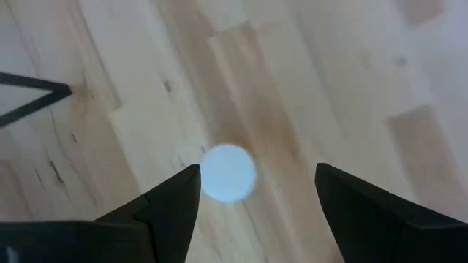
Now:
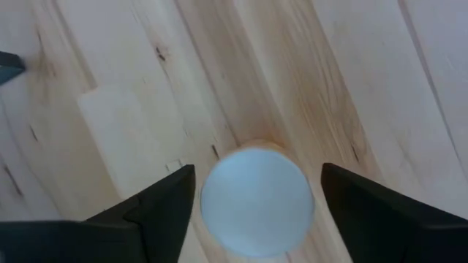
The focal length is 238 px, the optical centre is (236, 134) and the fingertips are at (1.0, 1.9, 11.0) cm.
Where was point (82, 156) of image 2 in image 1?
[110, 154]
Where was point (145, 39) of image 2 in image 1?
[157, 78]
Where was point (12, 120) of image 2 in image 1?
[59, 128]
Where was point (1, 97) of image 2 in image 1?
[51, 112]
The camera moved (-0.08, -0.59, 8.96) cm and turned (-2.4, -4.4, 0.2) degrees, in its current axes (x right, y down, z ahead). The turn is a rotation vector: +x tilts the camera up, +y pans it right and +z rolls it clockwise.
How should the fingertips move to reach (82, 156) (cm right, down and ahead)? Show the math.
In image 1: (110, 154)
Lens distortion: small
With the camera's turn undone = (110, 154) rotated by (2.4, 4.4, -0.2) degrees = (133, 144)
Shift in x = 133 - 82 = 51 px
Pixels from centre = 133 - 236 = -103 px
Depth = (focal length * move right - pixels from centre * move ahead) / shift = (238 * (-0.08) - (-103) * 8.96) / 51 = (-19.04 - (-922.88)) / 51 = 903.84 / 51 = 17.7 cm
Right of the camera ≈ -11.6 cm
Down from the camera ≈ 1.7 cm
Offset = (right, down, depth) - fingertips = (-11.6, 1.7, 17.7) - (1.0, 1.9, 11.0) = (-12.6, -0.2, 6.7) cm
Between the fingers? no
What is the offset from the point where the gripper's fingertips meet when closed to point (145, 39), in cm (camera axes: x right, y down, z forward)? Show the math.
In image 1: (157, 78)
Lens distortion: small
With the camera's turn undone = (157, 78) rotated by (2.4, 4.4, -0.2) degrees = (176, 69)
Shift in x = 176 - 145 = 31 px
Pixels from centre = 176 - 236 = -60 px
Depth = (focal length * move right - pixels from centre * move ahead) / shift = (238 * (-0.08) - (-60) * 8.96) / 31 = (-19.04 - (-537.6)) / 31 = 518.56 / 31 = 16.7 cm
Right of the camera = (x - centre x) * depth / focal length = (145 - 236) * 16.7 / 238 = -6.4 cm
Down from the camera = (y - centre y) * depth / focal length = (39 - 134) * 16.7 / 238 = -6.7 cm
Offset = (right, down, depth) - fingertips = (-6.4, -6.7, 16.7) - (1.0, 1.9, 11.0) = (-7.4, -8.6, 5.7) cm
Between the fingers? no
